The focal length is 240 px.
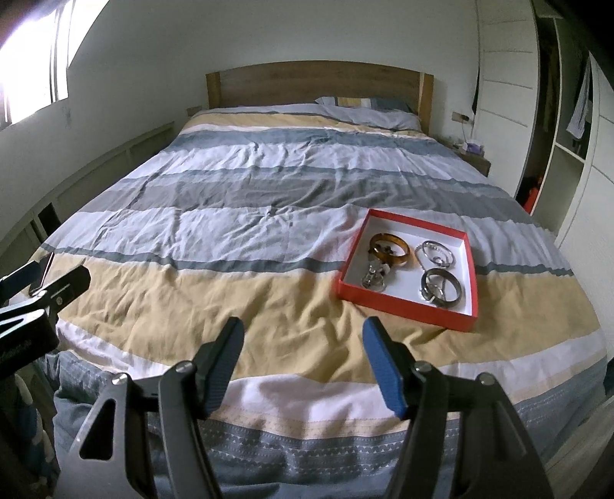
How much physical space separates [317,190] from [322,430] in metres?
0.513

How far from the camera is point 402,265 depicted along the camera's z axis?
1.227 feet

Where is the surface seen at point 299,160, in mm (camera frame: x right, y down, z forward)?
(-13, -332, 754)

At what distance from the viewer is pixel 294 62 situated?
1.348 meters

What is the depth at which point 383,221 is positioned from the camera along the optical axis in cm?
44.3

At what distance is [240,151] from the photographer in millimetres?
867

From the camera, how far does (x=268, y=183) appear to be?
24.08 inches

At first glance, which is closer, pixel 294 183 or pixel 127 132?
pixel 294 183

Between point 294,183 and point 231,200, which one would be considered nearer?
point 231,200

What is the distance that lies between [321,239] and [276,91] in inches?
66.98

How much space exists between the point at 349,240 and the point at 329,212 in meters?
0.107

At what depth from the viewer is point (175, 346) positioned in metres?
0.253

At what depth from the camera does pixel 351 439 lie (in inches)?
7.08

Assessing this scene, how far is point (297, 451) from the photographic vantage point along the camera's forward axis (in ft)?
0.553

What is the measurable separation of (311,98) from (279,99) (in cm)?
24.9

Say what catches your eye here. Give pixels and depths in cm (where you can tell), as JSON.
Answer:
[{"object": "dark metal bangle", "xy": [441, 288]}, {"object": "silver bangle", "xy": [436, 251]}, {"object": "wooden headboard", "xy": [319, 83], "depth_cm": 144.2}, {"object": "red tray", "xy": [399, 304], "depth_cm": 28.6}, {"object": "bedside table", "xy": [474, 159], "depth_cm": 137.0}, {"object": "amber bangle", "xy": [390, 248]}]

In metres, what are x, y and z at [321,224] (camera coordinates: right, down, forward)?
(0.035, -0.067, 0.462)

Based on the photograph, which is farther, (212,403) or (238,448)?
(238,448)
